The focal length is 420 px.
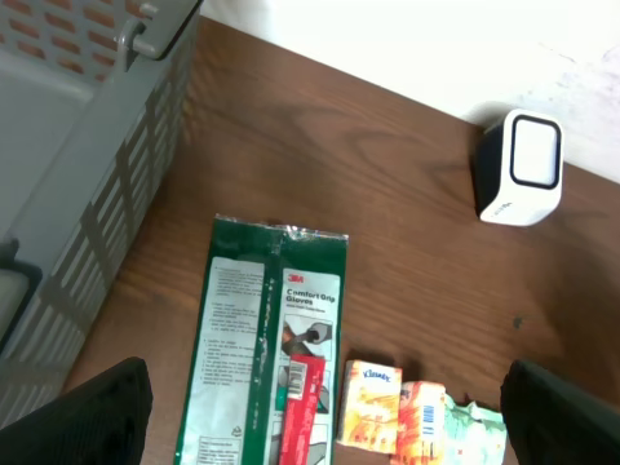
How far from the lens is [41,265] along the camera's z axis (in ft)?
0.570

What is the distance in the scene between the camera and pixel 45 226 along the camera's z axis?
0.179 metres

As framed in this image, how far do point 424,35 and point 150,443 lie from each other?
1.645 ft

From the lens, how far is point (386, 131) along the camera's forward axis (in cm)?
54.0

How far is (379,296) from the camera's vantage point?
0.452 metres

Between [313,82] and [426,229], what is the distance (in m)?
0.236

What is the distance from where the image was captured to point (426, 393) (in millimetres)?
372

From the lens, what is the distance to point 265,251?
430 millimetres

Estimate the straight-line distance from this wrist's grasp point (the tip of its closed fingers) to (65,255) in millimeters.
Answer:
146

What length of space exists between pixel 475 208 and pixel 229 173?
1.021ft

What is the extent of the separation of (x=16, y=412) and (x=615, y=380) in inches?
23.59

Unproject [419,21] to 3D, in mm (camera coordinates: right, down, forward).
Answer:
(123, -238, 467)

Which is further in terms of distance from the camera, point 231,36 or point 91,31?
point 231,36

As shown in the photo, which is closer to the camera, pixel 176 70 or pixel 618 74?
pixel 176 70

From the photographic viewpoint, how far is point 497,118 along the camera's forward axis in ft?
1.861

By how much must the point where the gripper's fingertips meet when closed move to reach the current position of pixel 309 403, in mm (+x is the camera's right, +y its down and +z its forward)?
(-3, 121, 283)

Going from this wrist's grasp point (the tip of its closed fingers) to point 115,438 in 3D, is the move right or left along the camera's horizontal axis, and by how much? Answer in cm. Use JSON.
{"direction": "left", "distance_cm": 4.1}

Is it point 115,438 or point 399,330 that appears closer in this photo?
point 115,438

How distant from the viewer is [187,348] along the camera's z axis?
384 millimetres

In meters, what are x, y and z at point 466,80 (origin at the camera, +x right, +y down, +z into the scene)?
(0.199, -0.192, 0.524)

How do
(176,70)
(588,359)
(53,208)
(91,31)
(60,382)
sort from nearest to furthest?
(53,208) < (176,70) < (60,382) < (91,31) < (588,359)

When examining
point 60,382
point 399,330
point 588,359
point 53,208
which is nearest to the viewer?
point 53,208

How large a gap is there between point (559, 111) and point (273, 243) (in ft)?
1.356

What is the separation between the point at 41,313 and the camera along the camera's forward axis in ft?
0.625

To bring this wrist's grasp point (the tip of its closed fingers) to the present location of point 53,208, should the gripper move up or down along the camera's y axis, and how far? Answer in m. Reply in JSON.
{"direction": "up", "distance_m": 0.044}

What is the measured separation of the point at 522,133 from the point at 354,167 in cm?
20.2

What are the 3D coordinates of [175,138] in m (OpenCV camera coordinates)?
(-0.118, -0.082, 0.370)
